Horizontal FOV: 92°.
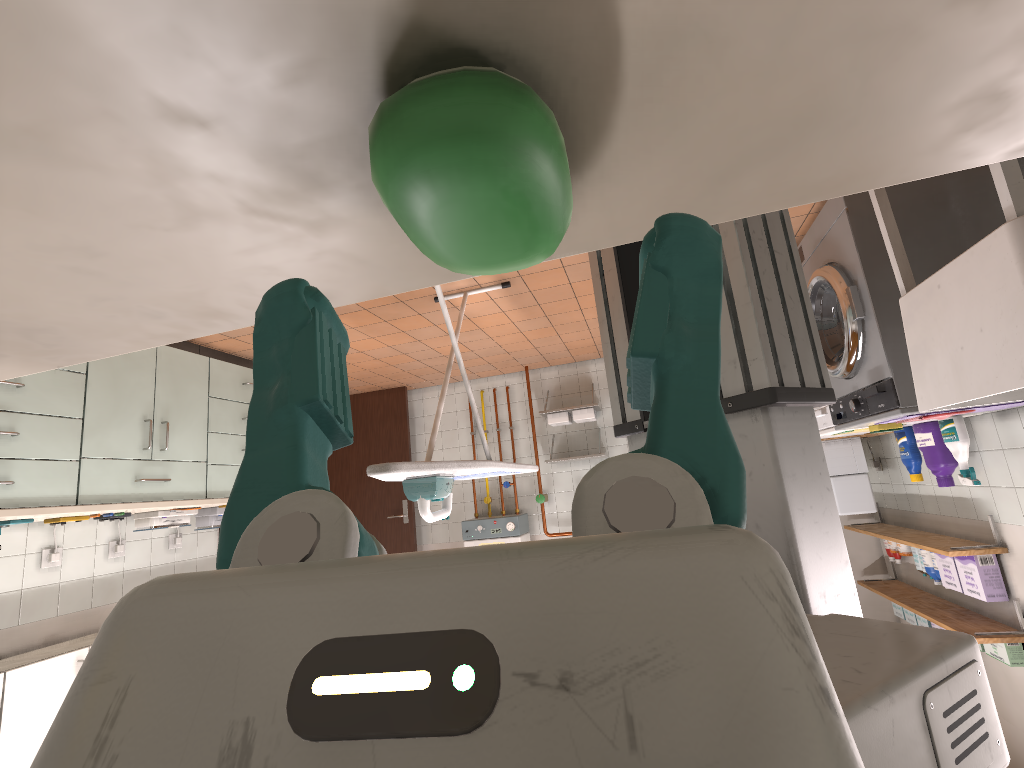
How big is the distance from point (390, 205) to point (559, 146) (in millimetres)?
45

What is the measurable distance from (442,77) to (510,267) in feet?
0.224

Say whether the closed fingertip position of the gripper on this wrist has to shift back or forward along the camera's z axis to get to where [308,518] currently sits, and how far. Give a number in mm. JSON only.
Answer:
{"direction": "back", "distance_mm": 47}

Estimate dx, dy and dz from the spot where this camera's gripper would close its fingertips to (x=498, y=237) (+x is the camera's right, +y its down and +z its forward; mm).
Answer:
(3, -18, 24)

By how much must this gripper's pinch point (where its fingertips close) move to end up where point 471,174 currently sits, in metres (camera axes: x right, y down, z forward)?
(-0.003, -0.025, -0.004)

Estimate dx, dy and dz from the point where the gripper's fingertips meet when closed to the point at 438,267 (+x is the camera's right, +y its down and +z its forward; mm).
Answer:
(-25, -27, 96)

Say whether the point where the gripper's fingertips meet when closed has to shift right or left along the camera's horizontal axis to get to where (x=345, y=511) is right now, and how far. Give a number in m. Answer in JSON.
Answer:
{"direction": "left", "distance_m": 0.018}

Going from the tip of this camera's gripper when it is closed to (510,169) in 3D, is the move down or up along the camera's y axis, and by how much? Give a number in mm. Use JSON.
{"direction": "up", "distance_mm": 26}

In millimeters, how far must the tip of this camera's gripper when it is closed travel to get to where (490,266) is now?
46

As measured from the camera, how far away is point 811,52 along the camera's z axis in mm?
124

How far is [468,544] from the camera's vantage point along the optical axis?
3.646 m

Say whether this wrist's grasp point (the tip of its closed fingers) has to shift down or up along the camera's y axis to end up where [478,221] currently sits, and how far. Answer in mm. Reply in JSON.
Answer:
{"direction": "up", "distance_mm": 20}

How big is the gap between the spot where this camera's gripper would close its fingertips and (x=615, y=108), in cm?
6.3

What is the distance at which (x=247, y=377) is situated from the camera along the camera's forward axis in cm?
291.5

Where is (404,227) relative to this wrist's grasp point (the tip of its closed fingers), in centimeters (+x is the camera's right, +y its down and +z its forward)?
(-2.3, -1.9, 1.8)

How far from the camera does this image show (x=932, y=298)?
1.309 m

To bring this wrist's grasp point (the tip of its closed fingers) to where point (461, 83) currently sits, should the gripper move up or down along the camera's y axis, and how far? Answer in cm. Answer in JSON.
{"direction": "up", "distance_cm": 4.0}

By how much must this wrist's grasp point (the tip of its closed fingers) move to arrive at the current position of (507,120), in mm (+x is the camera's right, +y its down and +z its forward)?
(6, -34, -12)

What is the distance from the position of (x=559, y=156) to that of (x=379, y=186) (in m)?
0.046

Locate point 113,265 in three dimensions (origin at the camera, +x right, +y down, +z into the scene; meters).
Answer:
(-0.150, -0.044, 0.187)
